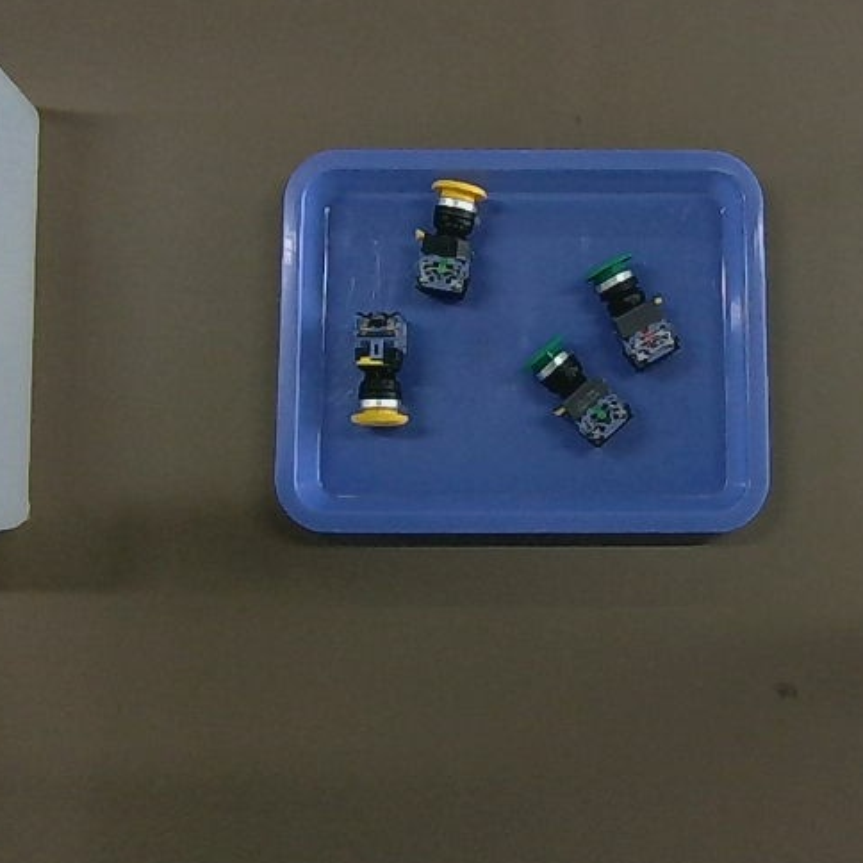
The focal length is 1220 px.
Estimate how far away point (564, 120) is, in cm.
90.2
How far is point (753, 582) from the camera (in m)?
0.857
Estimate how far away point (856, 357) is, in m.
0.884
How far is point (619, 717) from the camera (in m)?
0.849
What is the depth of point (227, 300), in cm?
88.4
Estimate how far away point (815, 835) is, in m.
0.841
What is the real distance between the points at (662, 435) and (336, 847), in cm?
35.8
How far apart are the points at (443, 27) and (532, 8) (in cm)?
6.9
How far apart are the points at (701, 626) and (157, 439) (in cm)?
40.5
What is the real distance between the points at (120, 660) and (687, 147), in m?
0.541
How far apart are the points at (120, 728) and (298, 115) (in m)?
0.452
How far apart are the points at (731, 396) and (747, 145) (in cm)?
18.8
